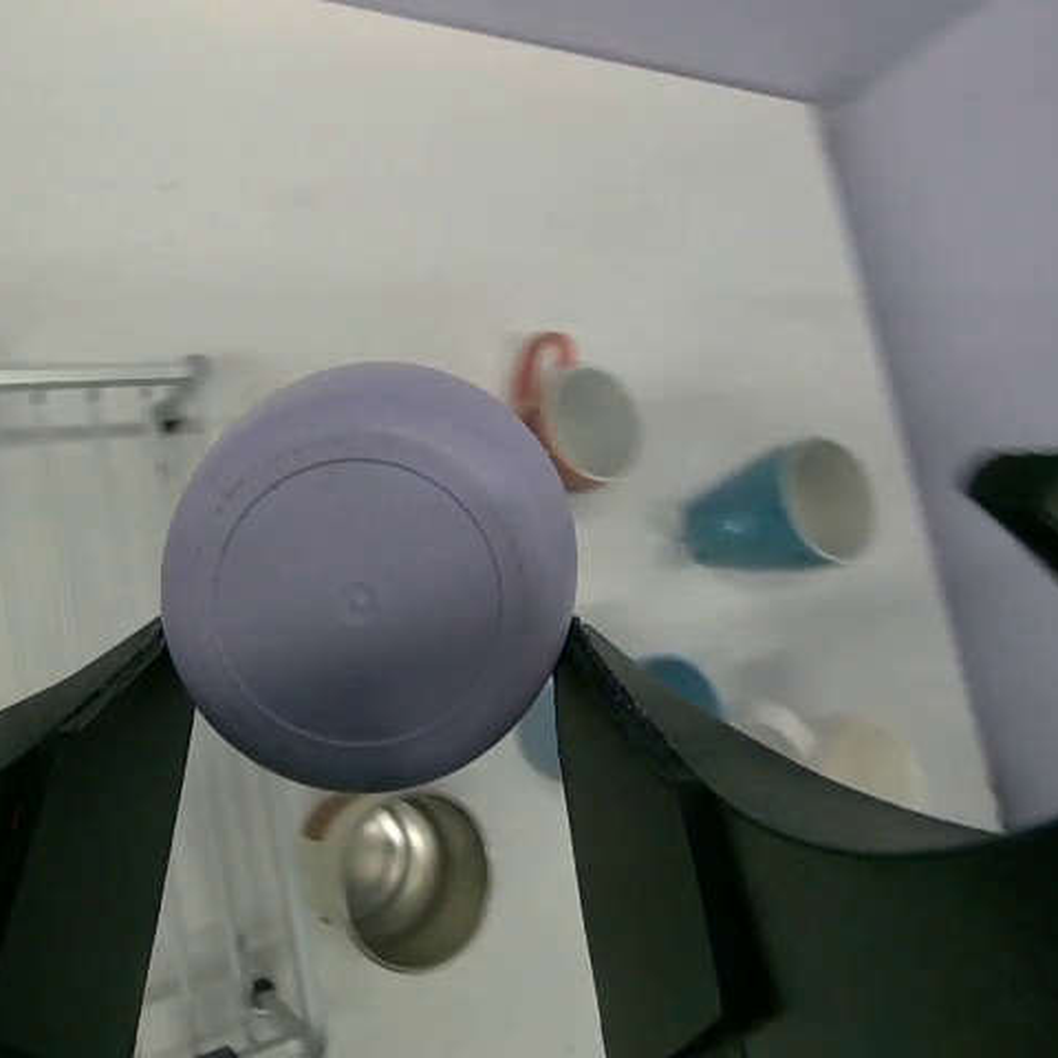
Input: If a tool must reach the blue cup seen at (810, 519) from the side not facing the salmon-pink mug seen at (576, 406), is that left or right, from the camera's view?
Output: right
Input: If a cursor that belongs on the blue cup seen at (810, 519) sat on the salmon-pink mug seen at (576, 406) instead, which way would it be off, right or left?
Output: left
